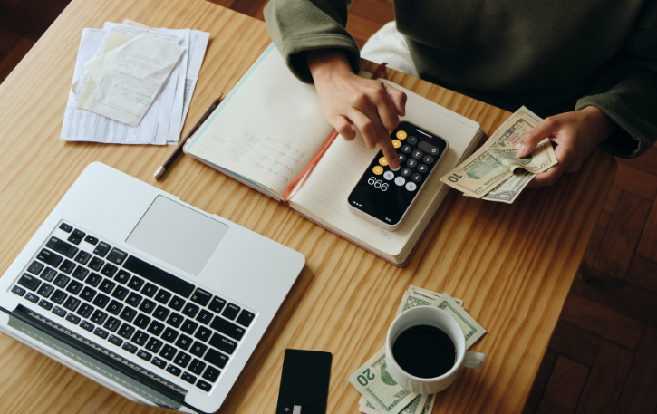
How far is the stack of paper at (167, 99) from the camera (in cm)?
77.0
